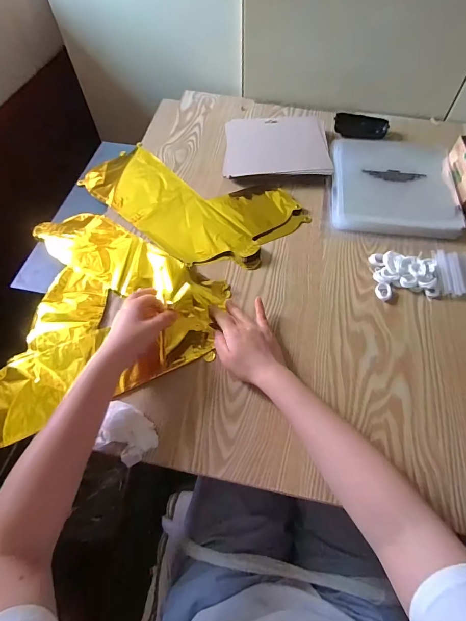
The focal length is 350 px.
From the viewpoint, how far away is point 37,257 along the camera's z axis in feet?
2.019

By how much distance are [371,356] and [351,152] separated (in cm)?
41.5

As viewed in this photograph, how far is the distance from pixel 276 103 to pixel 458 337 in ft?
2.187

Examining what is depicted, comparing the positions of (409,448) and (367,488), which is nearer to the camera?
(367,488)

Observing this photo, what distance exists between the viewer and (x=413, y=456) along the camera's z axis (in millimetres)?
433

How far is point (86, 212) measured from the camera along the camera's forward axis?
659 millimetres

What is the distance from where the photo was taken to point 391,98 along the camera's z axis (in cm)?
80.3

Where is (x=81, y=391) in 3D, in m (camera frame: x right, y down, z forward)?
(-0.163, 0.087, 0.376)

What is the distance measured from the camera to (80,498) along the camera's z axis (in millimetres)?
826

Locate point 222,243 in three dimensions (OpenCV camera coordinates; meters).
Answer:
(-0.018, -0.115, 0.598)

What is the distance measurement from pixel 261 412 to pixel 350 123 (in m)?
0.652

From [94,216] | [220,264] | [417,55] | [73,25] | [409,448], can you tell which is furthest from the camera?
[73,25]

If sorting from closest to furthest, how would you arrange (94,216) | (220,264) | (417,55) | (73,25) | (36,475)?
(36,475)
(220,264)
(94,216)
(417,55)
(73,25)

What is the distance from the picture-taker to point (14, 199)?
91.6cm

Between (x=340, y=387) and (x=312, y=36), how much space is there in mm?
733

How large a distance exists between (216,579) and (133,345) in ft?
1.171

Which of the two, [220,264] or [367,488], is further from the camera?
[220,264]

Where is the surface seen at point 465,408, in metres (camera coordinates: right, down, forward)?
(0.308, 0.130, 0.462)

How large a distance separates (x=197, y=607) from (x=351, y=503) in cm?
31.3

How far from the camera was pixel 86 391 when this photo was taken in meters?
0.380

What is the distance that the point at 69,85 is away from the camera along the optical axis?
0.949 m

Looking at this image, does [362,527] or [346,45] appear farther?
[346,45]

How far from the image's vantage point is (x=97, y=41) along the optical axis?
0.908m
